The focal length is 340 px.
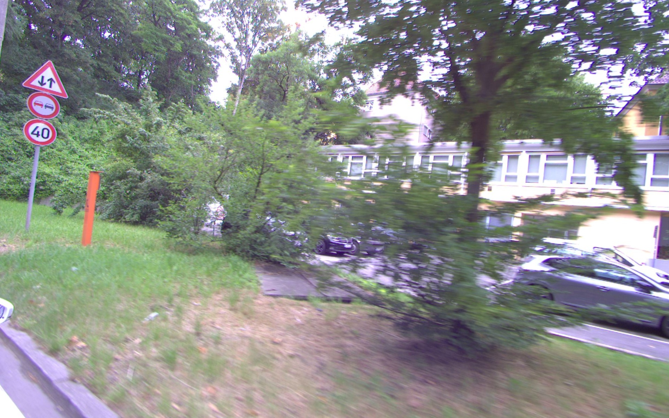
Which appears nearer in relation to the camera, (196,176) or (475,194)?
(475,194)

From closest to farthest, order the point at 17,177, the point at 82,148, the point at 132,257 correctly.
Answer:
1. the point at 132,257
2. the point at 17,177
3. the point at 82,148

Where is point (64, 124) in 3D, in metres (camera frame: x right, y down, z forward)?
(-21.19, -7.08, 26.84)

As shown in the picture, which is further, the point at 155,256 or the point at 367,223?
the point at 155,256

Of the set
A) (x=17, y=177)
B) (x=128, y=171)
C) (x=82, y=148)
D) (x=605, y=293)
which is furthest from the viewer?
(x=82, y=148)

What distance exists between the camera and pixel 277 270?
791 cm

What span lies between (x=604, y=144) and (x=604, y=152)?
0.08 metres

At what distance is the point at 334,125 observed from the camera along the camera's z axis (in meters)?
3.13

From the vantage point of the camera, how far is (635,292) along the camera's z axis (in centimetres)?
745

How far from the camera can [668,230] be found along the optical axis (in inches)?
890

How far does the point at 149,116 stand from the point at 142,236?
694 centimetres

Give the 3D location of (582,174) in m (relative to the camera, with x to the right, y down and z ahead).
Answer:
(14.98, -2.56, 20.93)

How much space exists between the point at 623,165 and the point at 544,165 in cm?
2064

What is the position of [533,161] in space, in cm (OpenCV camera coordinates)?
(1305, -360, 2270)

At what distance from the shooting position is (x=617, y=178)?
4176mm

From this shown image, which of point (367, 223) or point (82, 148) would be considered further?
point (82, 148)

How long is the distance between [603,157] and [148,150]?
565 inches

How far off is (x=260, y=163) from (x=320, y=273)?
166 inches

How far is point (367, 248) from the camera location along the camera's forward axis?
10.1 ft

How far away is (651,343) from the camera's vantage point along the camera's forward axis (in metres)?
6.56

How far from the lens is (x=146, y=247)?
826 centimetres

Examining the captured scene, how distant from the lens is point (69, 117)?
28.5 metres

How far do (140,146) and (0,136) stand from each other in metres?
14.7
